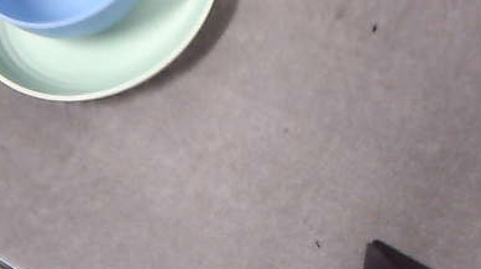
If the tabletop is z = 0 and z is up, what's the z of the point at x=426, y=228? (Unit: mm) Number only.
0
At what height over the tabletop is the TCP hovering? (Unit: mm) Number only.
230
